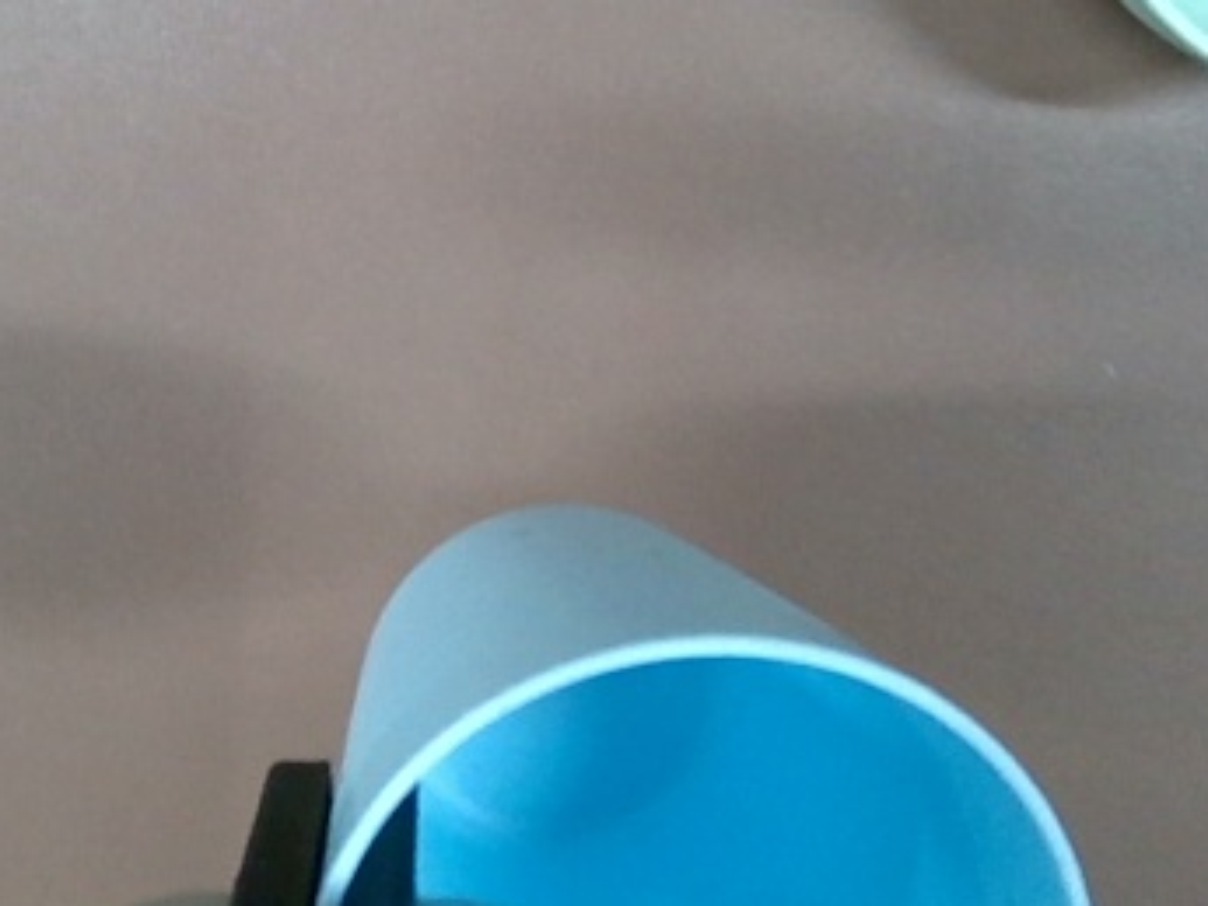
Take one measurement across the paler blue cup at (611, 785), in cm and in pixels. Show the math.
Physical span: about 7.8 cm
Edge pixels: (350, 722), (1088, 901)
Apparent span = sqrt((1088 - 350)^2 + (901 - 722)^2) = 759 px
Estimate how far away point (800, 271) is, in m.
0.306
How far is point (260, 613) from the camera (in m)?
0.329
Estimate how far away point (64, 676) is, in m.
0.335
